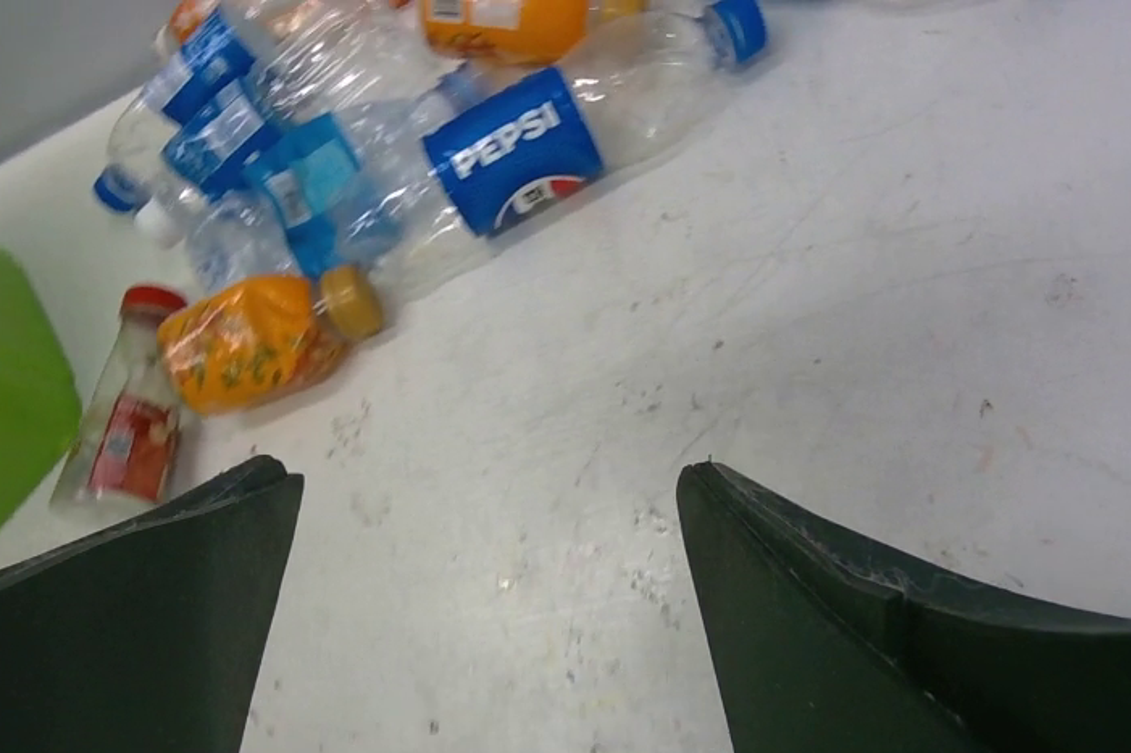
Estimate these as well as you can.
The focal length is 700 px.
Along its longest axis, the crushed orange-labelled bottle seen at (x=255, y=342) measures 12 centimetres.
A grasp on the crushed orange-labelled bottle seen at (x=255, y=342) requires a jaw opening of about 6 centimetres.
